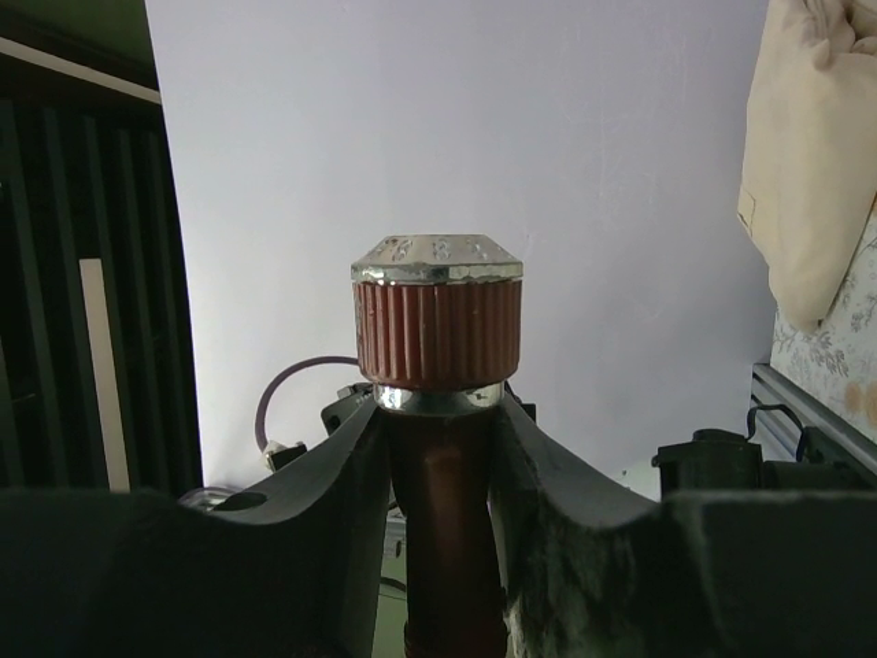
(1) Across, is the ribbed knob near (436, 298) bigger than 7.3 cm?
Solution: no
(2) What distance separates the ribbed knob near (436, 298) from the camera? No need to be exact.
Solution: From where the picture was taken, the ribbed knob near (436, 298) is about 11 cm away.
